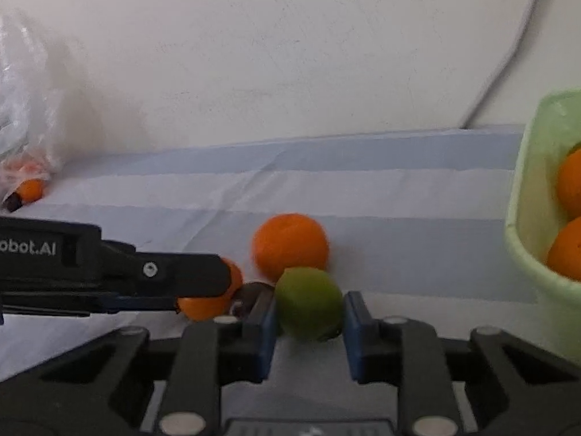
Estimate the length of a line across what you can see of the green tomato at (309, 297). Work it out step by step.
Physical size ~ 2.6 cm
Opposite edges: (309, 267), (309, 341)
Apparent size = 341 - 267 = 74 px
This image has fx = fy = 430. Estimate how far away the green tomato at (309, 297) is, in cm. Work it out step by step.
Depth = focal length * physical size / apparent size = 430 * 2.6 / 74 = 15.1 cm
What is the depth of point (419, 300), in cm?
17.8
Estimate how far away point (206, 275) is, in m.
0.156
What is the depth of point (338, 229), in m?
0.240
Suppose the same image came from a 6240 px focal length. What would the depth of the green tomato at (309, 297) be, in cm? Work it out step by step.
Depth = focal length * physical size / apparent size = 6240 * 2.6 / 74 = 219.2 cm
